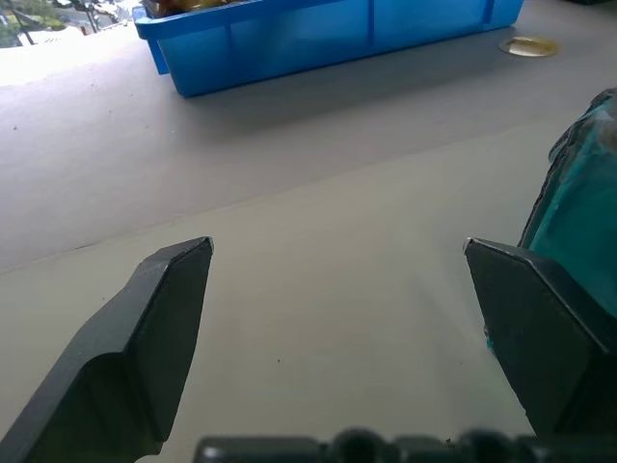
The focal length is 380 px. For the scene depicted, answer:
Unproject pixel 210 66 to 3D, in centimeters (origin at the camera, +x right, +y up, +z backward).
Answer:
(-7.8, 13.5, -30.3)

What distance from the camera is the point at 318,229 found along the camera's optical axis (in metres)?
0.183

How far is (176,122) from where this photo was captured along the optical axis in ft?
0.982

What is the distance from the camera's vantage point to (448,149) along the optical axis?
22.2 centimetres

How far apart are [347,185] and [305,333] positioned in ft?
0.314

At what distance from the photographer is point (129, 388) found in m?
0.063

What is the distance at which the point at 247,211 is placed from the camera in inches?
7.96

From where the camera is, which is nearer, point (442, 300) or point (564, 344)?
point (564, 344)

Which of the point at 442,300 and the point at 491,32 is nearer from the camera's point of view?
the point at 442,300

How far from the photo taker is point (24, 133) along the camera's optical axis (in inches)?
12.58

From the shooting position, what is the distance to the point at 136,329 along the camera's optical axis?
0.204 ft

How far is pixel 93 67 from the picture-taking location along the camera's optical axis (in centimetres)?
43.1

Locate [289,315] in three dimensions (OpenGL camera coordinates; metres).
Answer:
(-0.007, -0.031, -0.144)

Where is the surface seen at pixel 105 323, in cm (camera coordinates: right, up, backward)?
(-3.4, -1.5, -6.4)

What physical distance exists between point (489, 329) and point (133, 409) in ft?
0.261

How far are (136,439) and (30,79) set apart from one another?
500 millimetres

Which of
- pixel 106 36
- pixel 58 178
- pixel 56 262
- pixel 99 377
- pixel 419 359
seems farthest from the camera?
pixel 106 36

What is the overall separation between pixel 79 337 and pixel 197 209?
15.4 centimetres

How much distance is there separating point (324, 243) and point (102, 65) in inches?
15.99

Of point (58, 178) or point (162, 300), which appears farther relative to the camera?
point (58, 178)

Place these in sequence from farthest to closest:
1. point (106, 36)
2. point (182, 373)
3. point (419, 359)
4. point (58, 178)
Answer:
point (106, 36) → point (58, 178) → point (419, 359) → point (182, 373)

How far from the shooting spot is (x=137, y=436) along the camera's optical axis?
6.7cm

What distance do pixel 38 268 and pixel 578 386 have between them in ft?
0.729
